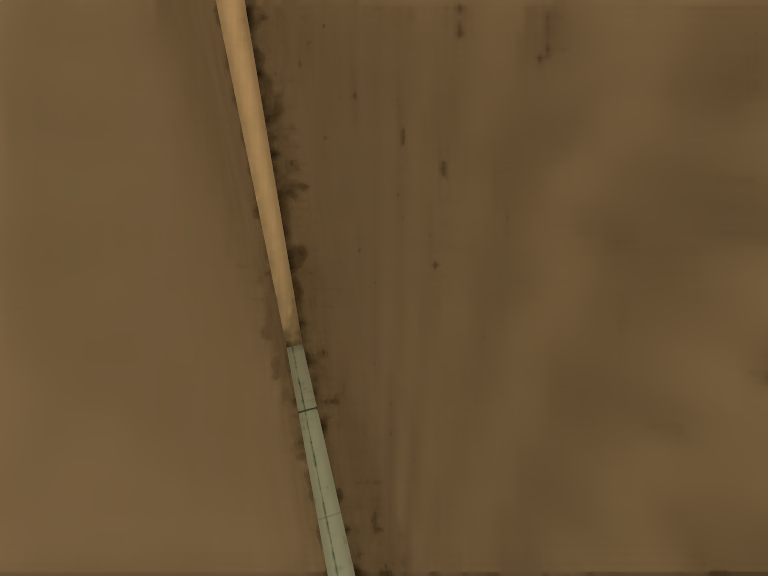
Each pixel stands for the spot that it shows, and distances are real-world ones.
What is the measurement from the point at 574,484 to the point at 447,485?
0.10 m

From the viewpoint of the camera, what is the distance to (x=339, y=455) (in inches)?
34.71

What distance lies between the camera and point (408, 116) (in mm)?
148

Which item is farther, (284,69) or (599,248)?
(284,69)

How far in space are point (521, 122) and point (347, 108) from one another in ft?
0.56

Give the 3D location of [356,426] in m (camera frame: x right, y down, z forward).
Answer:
(-0.033, 0.168, 0.481)

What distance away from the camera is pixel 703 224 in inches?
2.17

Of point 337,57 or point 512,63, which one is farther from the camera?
point 337,57

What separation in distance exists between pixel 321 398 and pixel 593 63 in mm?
1195

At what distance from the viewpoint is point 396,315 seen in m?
0.21

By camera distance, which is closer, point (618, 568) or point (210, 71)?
point (618, 568)

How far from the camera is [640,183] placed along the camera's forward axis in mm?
63

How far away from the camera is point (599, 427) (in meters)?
0.08

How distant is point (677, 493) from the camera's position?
0.07 meters

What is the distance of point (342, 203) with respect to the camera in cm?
30.3

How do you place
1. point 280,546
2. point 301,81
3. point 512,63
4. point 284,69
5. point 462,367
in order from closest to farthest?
point 512,63, point 462,367, point 280,546, point 301,81, point 284,69

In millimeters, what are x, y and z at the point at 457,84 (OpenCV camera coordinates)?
(20, -57, 110)

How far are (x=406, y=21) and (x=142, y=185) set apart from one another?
0.10 m

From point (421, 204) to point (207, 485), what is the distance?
0.370ft

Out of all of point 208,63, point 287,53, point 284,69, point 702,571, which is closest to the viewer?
point 702,571

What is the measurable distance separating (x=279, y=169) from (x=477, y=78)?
1.03 meters

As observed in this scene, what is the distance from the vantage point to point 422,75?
5.14 inches

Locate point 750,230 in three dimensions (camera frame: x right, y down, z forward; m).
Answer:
(0.046, -0.007, 0.050)
